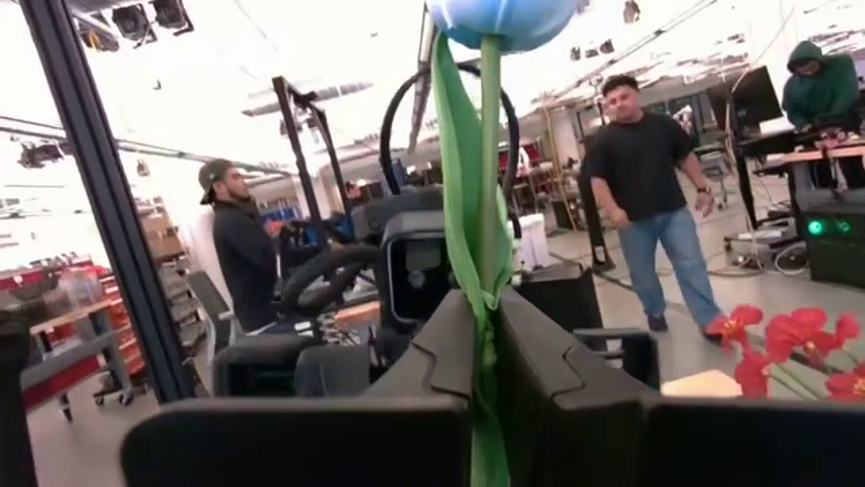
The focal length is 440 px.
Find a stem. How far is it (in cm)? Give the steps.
Pixel: (491, 53)
Endpoints: (486, 290), (493, 35)
Apparent size = √((493 - 486)² + (290 - 35)²) = 255 px
Physical size ≈ 5.7 cm
Distance = focal length × physical size / apparent size = 440 × 5.7 / 255 = 9.8 cm
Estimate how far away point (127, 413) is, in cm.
349.4
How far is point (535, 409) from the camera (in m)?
0.068
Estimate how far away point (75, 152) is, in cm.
48.9
